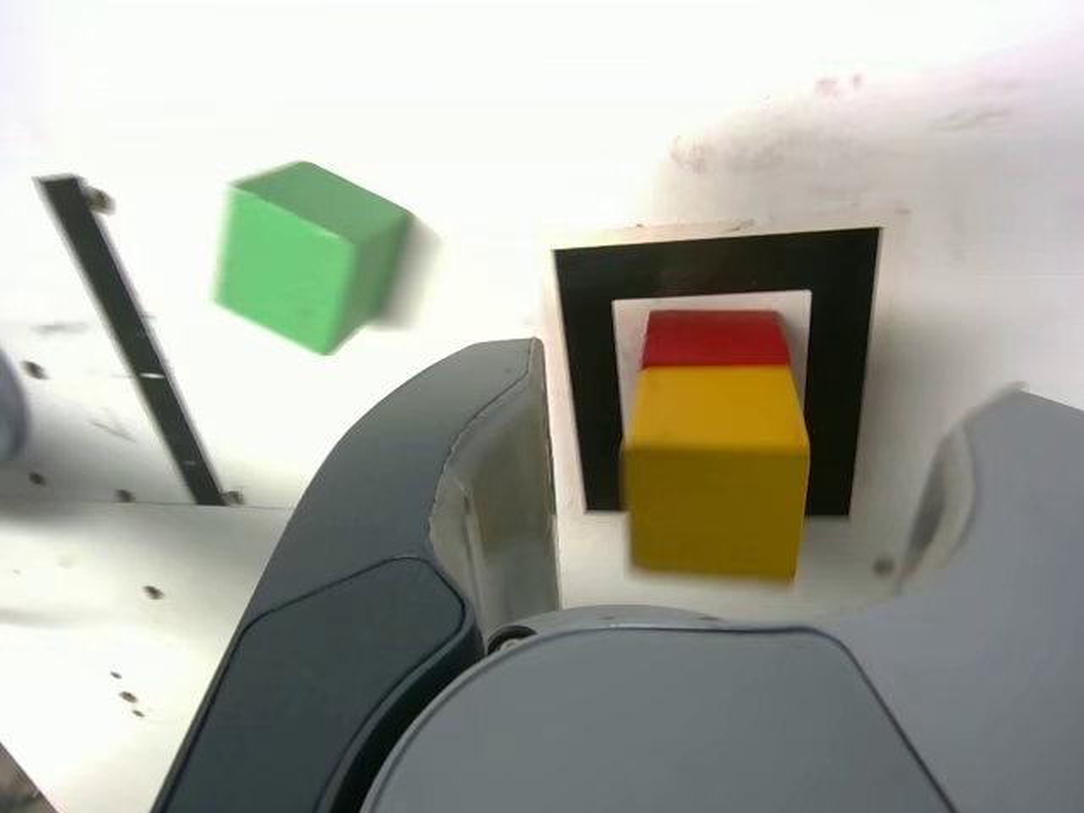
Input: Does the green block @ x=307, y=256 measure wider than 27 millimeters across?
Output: Yes.
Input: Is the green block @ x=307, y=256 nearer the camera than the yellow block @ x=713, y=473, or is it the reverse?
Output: yellow block
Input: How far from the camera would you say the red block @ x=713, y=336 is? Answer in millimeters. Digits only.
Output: 195
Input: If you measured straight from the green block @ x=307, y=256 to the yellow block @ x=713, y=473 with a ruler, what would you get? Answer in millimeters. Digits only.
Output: 128
